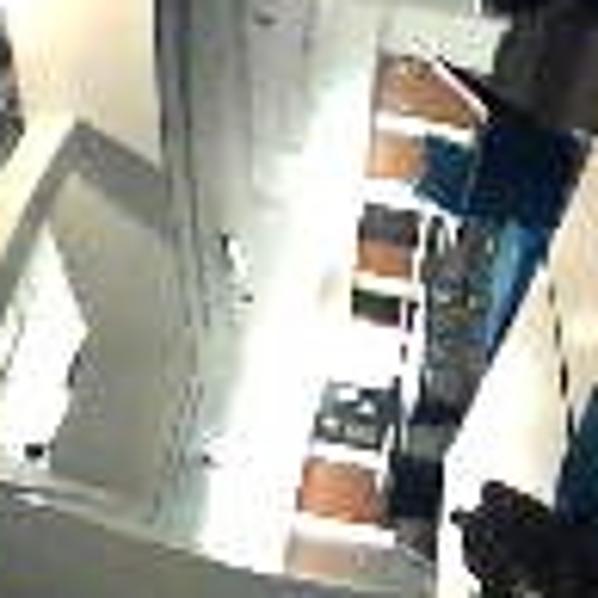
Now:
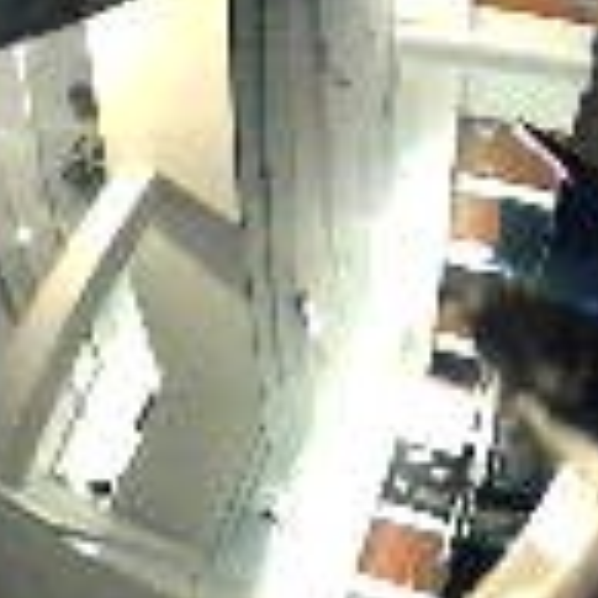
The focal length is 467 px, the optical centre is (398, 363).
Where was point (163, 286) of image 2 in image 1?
[86, 237]
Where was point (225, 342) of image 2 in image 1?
[151, 290]
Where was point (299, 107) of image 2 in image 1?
[219, 53]
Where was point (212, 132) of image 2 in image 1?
[133, 77]
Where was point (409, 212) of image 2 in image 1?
[329, 153]
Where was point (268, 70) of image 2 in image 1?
[187, 17]
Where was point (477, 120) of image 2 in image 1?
[397, 58]
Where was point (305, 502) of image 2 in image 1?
[240, 444]
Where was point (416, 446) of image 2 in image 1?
[344, 385]
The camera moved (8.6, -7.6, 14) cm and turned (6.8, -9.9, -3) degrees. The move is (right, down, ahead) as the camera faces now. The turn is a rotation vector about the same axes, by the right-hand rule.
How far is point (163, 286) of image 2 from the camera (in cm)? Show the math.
Match in image 1: (86, 237)
Lens distortion: too large to triangulate
Estimated depth ≈ 378.6 cm
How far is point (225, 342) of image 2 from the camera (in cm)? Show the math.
Match in image 1: (151, 290)
Lens distortion: too large to triangulate
Estimated depth ≈ 383.3 cm
